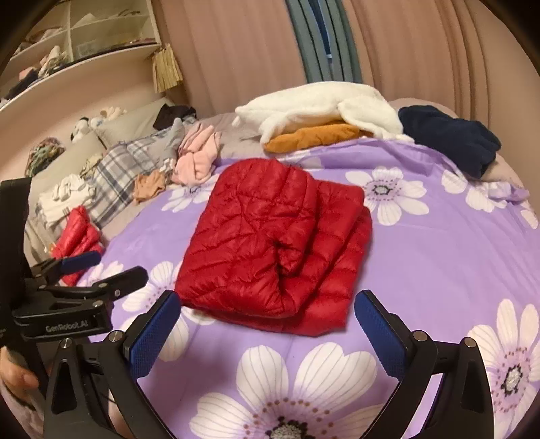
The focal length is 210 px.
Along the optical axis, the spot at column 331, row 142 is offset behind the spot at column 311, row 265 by 12 in.
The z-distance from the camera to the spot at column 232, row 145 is 30 in.
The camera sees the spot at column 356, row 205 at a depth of 11 in.
